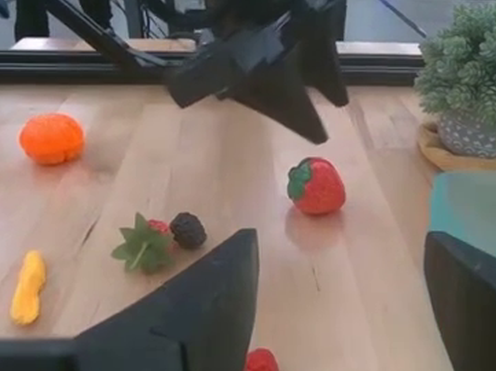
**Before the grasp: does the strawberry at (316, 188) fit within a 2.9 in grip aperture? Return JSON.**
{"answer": true}

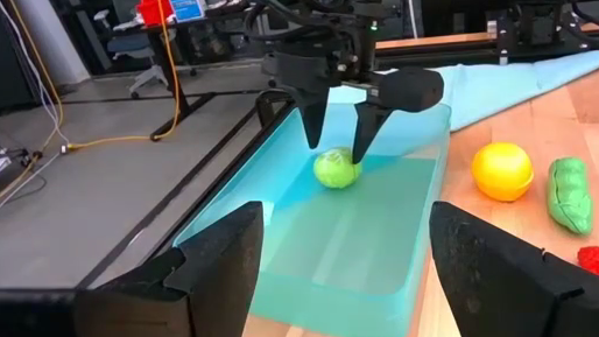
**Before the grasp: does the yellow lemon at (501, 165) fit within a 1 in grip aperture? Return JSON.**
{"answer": false}

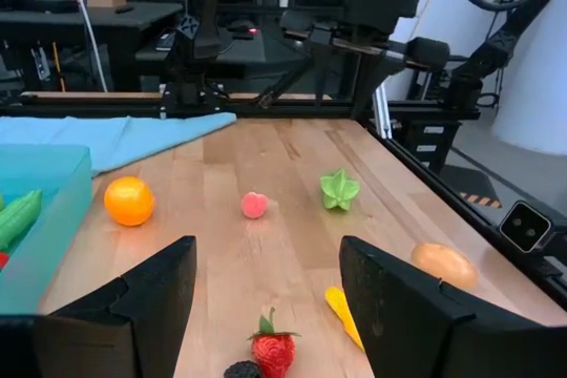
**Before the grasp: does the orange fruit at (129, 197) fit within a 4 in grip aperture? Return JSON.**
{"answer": true}

